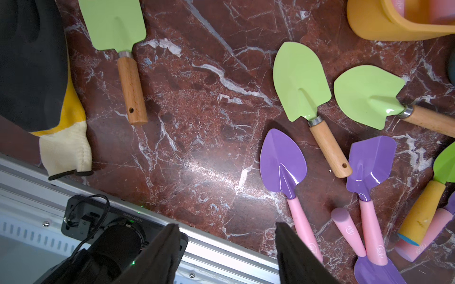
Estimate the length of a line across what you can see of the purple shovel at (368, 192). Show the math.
Real size ≈ 17.4 cm
Edges: (365, 245), (373, 138)
Apparent size = √((373 − 365)² + (245 − 138)²) = 107 px
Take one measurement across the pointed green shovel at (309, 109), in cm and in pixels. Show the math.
Real size ≈ 16.4 cm
Edges: (286, 41), (326, 159)
Apparent size = √((326 − 286)² + (159 − 41)²) = 125 px
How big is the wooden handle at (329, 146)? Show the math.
Real size ≈ 7.9 cm
Edges: (317, 124), (346, 176)
Apparent size = √((346 − 317)² + (176 − 124)²) = 60 px
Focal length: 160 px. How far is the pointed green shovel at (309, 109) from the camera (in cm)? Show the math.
Depth = focal length × real size / apparent size = 160 × 16.4 / 125 = 21.0 cm
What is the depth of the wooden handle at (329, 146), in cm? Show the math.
Depth = focal length × real size / apparent size = 160 × 7.9 / 60 = 21.1 cm
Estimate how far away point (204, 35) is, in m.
0.215
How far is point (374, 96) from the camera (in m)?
0.233
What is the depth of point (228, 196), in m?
0.264
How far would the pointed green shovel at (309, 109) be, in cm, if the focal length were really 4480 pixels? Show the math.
Depth = focal length × real size / apparent size = 4480 × 16.4 / 125 = 587.8 cm
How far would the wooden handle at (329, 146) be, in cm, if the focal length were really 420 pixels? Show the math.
Depth = focal length × real size / apparent size = 420 × 7.9 / 60 = 55.3 cm
